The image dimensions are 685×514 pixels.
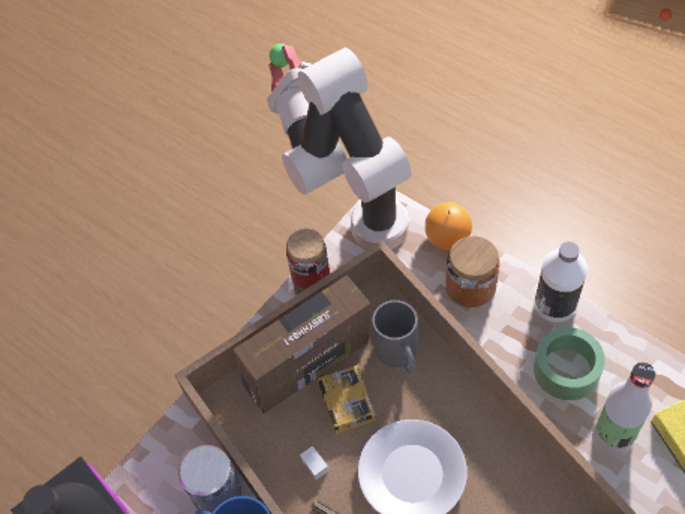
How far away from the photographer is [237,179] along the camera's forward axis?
274.0 centimetres

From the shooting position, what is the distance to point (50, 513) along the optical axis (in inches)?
34.84

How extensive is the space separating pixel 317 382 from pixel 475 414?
25.6 cm

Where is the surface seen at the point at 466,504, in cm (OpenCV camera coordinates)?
(18.3, 36.4, 135.5)

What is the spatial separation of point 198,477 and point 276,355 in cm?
20.1

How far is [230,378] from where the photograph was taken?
4.895 feet

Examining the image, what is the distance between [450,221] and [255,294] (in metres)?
1.072

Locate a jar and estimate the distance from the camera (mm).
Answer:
(472, 271), 1459 mm

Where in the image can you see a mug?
(396, 325)

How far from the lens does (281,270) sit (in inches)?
100.64

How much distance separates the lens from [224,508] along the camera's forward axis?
1.280 m

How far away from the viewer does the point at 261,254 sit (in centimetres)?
259.0

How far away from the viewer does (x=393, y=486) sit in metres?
1.373

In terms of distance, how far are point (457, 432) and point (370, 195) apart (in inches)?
15.47

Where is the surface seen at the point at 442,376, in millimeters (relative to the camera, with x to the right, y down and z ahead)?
(160, 191, 1469)

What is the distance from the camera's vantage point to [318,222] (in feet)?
8.647
